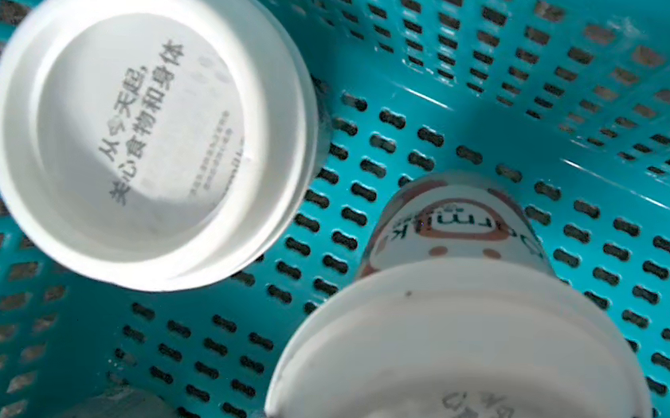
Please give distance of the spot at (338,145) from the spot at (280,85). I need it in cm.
about 7.8 centimetres
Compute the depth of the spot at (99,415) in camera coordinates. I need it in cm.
about 21.6 centimetres
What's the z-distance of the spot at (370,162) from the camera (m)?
about 0.200 metres
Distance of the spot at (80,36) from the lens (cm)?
about 13.1 centimetres
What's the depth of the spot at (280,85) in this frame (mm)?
about 124 millimetres
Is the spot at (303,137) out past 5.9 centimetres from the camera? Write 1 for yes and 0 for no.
1
